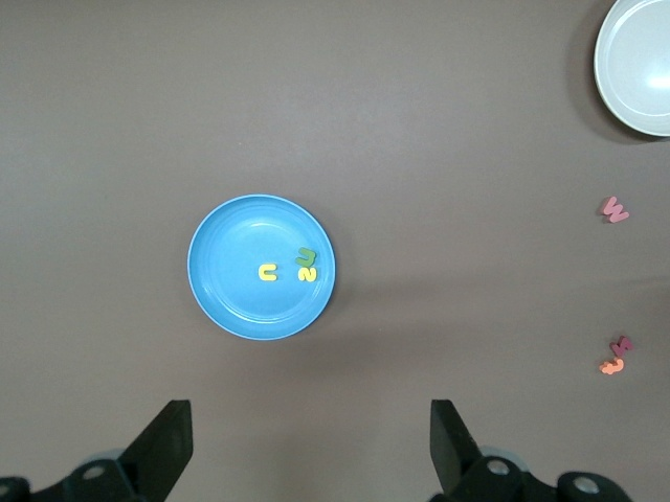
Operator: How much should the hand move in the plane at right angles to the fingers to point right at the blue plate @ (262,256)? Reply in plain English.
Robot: Needs 3.7 inches to the left and 1.0 inches up to point at the blue plate.
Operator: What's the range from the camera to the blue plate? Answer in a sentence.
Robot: It's roughly 22.0 inches from the lens.
